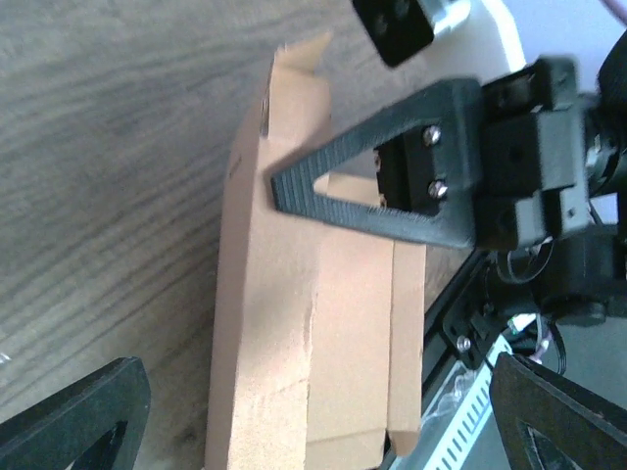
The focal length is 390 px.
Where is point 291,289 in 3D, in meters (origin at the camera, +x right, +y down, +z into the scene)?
(-0.010, 0.019, 0.146)

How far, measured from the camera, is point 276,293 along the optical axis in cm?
14.4

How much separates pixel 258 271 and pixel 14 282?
18.8 cm

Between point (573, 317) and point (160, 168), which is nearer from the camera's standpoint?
point (160, 168)

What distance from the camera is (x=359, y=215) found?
14.7 centimetres

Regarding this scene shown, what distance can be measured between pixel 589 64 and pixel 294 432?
621mm

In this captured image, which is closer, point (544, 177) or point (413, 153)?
point (544, 177)

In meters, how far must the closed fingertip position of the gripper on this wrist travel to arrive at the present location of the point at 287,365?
0.052

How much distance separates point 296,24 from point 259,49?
0.198 feet

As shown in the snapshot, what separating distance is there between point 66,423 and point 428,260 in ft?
1.270

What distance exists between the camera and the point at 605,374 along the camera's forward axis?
0.533 metres

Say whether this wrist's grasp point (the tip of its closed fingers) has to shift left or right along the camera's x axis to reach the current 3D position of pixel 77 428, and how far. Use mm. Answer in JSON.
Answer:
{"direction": "left", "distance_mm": 44}

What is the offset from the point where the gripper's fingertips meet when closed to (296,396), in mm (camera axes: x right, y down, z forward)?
(-9, 25, 49)

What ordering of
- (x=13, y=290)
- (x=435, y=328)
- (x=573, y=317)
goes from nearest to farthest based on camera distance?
(x=13, y=290) → (x=573, y=317) → (x=435, y=328)

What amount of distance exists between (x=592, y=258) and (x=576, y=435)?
12.56 inches

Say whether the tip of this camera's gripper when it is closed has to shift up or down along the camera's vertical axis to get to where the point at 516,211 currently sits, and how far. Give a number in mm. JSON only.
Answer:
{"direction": "up", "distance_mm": 44}

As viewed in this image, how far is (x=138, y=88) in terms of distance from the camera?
11.65 inches

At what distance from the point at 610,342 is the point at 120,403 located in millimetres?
680

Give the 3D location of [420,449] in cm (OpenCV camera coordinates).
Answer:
(9.6, 19.7, 35.5)

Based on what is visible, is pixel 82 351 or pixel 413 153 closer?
pixel 413 153

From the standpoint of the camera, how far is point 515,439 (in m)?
0.083

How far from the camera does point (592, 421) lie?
0.199ft

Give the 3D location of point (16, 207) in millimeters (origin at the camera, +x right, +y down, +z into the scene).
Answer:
(-191, -20, 241)

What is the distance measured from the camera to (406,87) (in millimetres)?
456

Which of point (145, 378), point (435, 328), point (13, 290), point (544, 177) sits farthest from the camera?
point (435, 328)

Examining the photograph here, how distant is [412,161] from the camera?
158 mm

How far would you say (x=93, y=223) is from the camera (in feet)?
0.857
